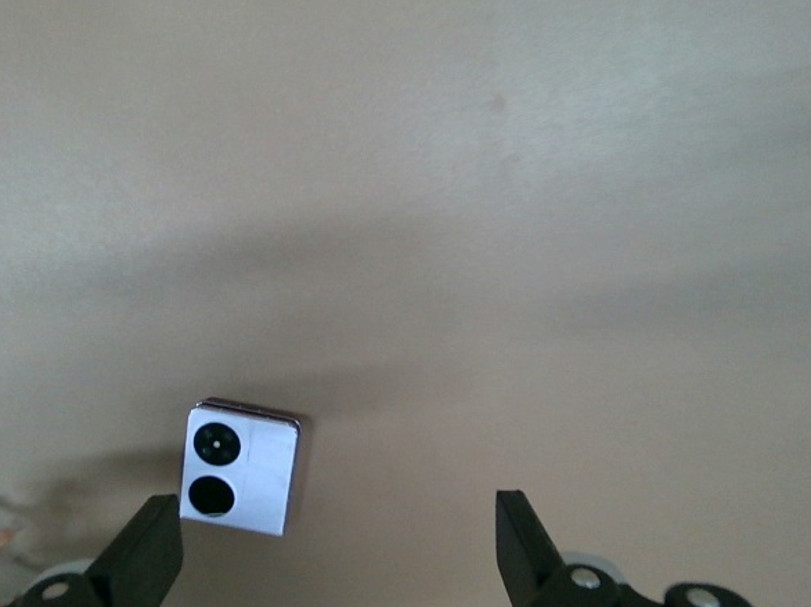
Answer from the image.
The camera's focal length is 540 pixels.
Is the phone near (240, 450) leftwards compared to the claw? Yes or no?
yes
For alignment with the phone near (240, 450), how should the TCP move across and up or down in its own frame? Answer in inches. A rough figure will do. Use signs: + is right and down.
-3, 2
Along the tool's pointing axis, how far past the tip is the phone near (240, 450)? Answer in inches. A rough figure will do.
7
